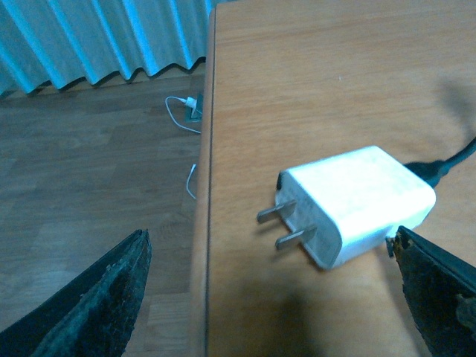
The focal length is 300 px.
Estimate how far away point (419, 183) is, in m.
0.113
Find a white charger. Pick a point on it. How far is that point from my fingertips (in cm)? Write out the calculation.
Where the fingertips would meet: at (263, 245), depth ≈ 10.2 cm
White charger: at (358, 205), depth ≈ 10.2 cm
Ahead = object depth − fingertip depth = 10.2 − 10.2 = 0.0 cm
Right of the fingertips ≈ 3.3 cm
Down from the fingertips ≈ -1.4 cm
Total distance = √(ahead² + right² + down²) = √(0.0² + 3.3² + (-1.4)²) = 3.6 cm
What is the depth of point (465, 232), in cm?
12.0
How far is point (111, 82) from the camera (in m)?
1.384
